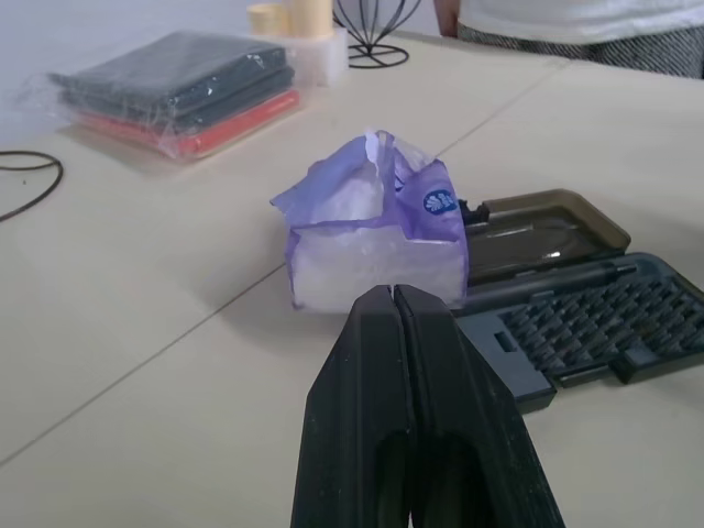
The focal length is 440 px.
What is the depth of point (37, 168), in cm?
44.6
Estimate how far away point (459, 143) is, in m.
0.438
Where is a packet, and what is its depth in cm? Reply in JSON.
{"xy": [375, 230], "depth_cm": 21.7}
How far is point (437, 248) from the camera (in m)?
0.219
